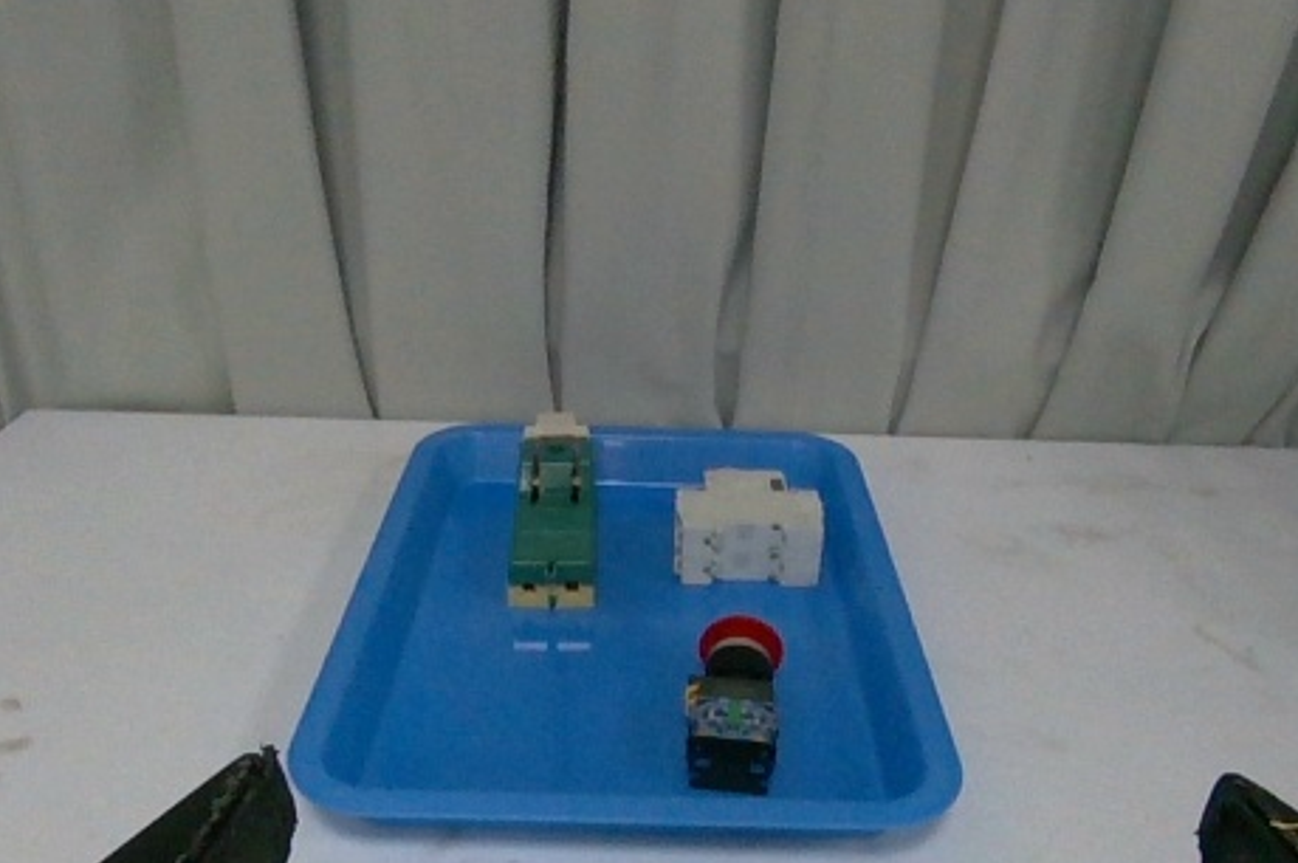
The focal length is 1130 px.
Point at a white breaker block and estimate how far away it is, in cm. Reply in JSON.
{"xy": [740, 531], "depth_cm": 57.8}
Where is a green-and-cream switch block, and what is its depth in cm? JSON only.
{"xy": [548, 531], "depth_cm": 57.8}
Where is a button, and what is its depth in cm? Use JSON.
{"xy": [737, 706], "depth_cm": 45.8}
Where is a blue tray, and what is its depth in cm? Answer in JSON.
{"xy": [416, 737], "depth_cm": 48.8}
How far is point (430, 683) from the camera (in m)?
0.52
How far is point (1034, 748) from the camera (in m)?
0.49
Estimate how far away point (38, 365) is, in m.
0.74
